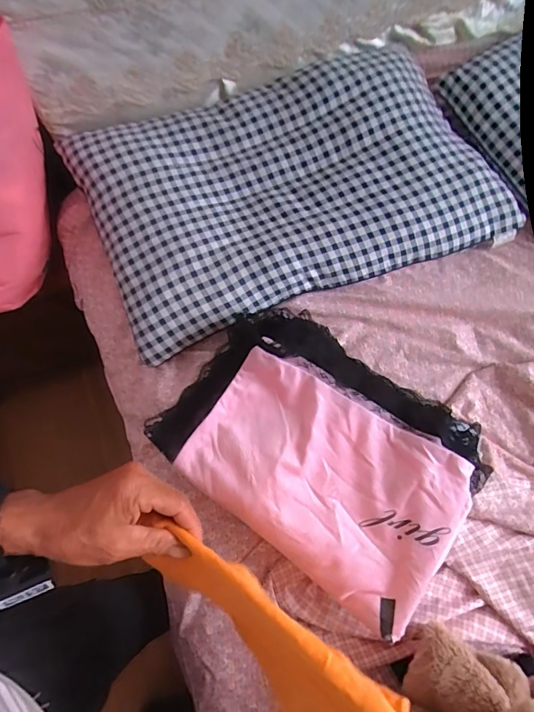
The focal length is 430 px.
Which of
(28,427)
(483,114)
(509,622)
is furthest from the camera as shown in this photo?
(28,427)

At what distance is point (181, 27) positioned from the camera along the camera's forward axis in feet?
2.508

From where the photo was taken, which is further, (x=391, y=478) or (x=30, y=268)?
(x=30, y=268)

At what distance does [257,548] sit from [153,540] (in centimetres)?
30.6

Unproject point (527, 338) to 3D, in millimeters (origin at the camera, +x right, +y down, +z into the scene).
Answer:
(409, -27, 676)

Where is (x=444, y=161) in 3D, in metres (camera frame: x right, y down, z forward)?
(0.283, -0.312, 0.693)

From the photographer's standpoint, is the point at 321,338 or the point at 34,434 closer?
the point at 321,338

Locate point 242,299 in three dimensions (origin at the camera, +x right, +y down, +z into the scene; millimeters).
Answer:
(-39, -90, 683)

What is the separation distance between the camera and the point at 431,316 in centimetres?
69.6

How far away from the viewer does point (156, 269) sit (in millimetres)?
674

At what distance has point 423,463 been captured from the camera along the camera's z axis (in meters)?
0.551

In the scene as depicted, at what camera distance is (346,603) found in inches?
20.68

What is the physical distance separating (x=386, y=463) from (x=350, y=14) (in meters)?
0.763

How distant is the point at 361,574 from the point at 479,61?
806mm

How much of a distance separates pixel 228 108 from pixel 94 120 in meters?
0.260

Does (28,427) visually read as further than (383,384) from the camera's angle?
Yes

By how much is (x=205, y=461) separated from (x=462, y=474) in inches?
13.08

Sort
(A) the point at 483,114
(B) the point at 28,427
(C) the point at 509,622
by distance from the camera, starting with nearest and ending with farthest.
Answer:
(C) the point at 509,622 → (A) the point at 483,114 → (B) the point at 28,427

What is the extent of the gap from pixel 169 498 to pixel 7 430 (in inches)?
44.04

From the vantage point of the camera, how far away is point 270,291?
2.274ft

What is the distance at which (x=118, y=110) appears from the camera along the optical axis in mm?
818

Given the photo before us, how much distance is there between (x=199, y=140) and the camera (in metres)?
0.775

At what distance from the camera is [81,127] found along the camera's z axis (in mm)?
820
